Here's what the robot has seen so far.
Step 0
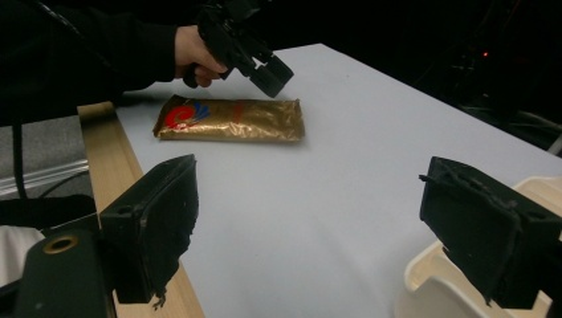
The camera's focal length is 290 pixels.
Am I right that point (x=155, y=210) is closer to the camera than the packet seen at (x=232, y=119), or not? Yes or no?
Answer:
Yes
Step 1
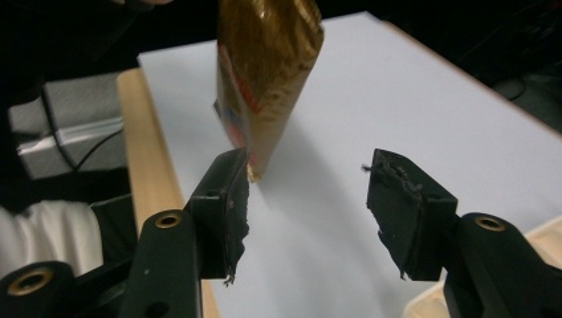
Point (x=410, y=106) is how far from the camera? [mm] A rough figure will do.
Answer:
440 mm
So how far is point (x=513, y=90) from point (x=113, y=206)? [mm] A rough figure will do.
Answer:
1879 mm
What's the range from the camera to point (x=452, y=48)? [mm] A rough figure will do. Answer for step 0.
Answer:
1463 mm
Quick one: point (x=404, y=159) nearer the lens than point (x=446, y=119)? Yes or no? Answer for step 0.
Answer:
Yes
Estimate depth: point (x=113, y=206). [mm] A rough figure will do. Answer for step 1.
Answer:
386 mm
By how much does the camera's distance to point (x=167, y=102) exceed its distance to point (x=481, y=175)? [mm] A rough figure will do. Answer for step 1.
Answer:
80 mm
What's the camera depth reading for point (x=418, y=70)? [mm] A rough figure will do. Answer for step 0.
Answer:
1482 mm
